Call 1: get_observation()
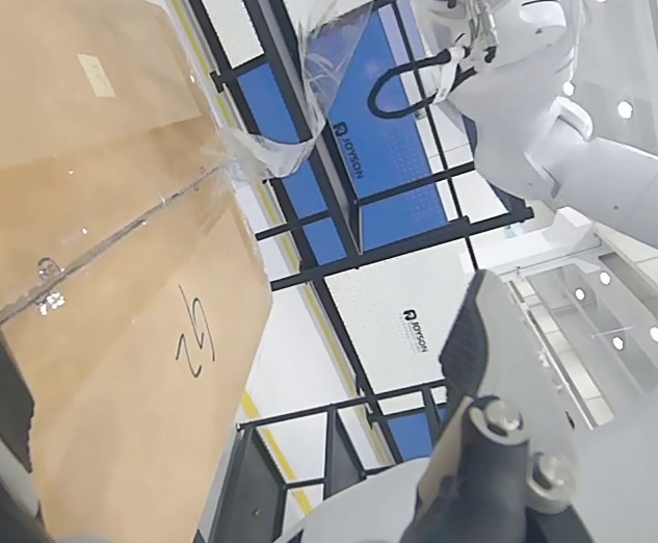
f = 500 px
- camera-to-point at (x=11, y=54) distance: 0.5 ft.
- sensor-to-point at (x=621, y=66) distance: 15.2 ft.
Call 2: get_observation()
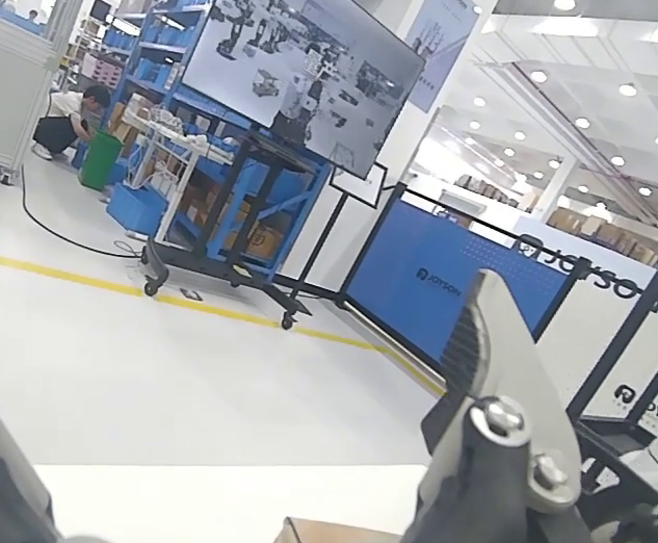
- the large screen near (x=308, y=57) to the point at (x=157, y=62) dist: 6.8 ft.
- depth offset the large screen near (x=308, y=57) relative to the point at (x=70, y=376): 3.5 ft.
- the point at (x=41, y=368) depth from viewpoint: 4.8 ft.
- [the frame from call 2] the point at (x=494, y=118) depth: 19.0 ft.
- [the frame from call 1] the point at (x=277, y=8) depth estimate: 3.7 ft.
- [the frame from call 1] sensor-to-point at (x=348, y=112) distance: 10.0 ft.
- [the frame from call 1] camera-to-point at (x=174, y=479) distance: 0.6 ft.
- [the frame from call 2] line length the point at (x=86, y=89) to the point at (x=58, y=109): 1.0 ft.
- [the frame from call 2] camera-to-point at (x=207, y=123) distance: 11.5 ft.
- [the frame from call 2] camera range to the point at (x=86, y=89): 13.3 ft.
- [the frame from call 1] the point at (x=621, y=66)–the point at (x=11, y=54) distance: 17.9 ft.
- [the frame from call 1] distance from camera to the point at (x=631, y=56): 14.9 ft.
